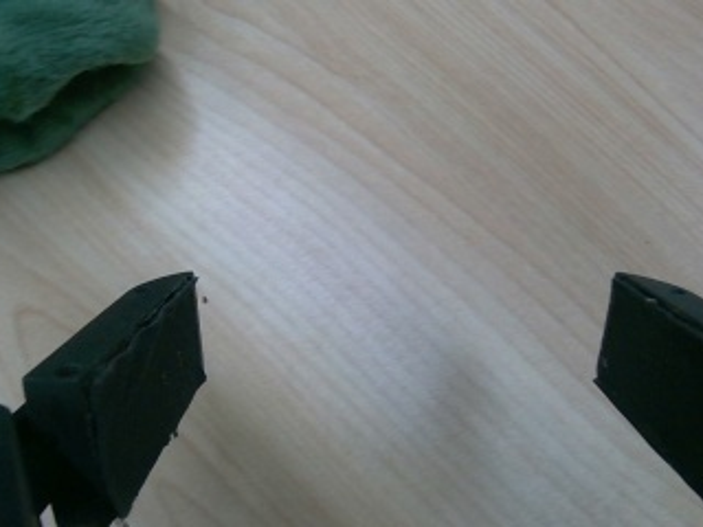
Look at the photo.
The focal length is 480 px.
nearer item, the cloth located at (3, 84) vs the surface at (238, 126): the cloth located at (3, 84)
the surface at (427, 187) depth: 16.4 cm
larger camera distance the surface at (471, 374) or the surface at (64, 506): the surface at (471, 374)
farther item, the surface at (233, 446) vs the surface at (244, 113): the surface at (244, 113)
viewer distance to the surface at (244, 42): 17.8 cm
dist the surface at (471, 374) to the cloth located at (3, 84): 15.1 cm
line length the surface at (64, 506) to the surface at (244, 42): 16.2 cm
